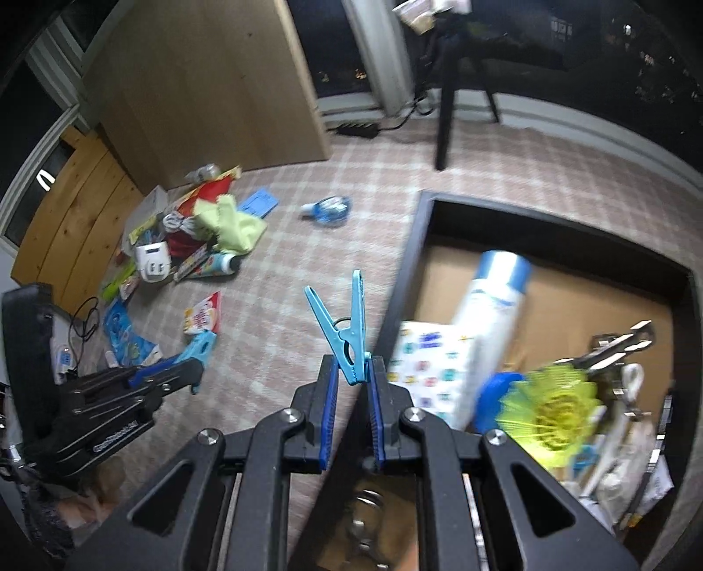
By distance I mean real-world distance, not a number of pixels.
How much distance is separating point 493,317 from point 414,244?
0.077 metres

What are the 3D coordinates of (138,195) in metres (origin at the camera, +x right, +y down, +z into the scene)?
(-0.554, -0.252, 0.510)

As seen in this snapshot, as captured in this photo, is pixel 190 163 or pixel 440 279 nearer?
pixel 440 279

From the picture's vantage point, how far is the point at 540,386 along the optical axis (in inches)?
4.96

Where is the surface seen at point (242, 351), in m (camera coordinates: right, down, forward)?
(-0.108, 0.058, 0.249)

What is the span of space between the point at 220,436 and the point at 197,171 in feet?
1.490

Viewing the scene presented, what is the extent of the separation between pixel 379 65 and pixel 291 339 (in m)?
0.361

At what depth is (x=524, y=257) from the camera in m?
0.206

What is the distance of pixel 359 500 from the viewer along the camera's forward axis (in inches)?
6.23

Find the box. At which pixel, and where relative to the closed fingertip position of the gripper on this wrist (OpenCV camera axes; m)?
(422,202), offset (0.056, -0.108, 0.075)

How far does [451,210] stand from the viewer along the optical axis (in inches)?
8.16

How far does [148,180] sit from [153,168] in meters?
0.063

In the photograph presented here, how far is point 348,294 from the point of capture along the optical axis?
0.242m

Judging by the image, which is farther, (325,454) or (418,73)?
(418,73)

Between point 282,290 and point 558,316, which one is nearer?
point 558,316

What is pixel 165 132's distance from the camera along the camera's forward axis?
339mm

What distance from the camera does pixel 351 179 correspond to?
30.4 centimetres

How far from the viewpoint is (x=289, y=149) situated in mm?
333
